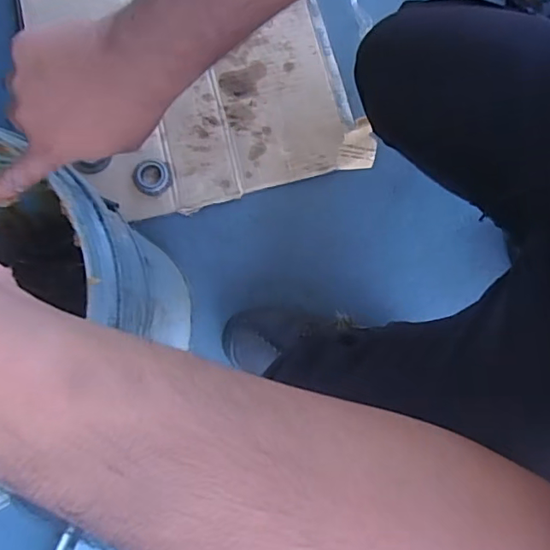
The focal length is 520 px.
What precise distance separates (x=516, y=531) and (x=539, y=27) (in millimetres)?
500

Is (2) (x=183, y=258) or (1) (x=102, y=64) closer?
(1) (x=102, y=64)

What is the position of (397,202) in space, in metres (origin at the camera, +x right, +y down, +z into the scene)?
(0.182, -0.107, 0.753)

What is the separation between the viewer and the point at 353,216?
0.76m

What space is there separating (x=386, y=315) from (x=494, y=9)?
0.41 metres

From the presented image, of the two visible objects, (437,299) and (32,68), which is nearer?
(32,68)

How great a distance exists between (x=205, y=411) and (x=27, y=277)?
2.179 feet

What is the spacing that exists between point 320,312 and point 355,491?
0.58 meters

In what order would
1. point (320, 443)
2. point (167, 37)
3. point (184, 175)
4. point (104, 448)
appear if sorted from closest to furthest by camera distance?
1. point (104, 448)
2. point (320, 443)
3. point (167, 37)
4. point (184, 175)

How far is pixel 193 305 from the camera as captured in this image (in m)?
0.76

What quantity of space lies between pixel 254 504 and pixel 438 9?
58.9 centimetres

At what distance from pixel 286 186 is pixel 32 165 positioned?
0.45 metres

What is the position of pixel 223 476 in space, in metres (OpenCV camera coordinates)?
(-0.015, 0.059, 0.160)

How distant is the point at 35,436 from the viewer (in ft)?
0.49

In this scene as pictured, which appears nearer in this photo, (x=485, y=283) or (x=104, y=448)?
(x=104, y=448)

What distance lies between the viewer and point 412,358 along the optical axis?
30.1 cm

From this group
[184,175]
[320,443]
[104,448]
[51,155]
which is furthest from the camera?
[184,175]

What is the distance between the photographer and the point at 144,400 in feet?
0.53

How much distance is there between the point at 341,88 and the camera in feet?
2.56

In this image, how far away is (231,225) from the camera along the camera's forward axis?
77.4 cm

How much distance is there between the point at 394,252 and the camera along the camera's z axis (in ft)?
2.46

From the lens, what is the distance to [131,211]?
2.549 ft

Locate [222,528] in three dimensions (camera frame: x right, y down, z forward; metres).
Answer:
(-0.014, 0.072, 0.157)
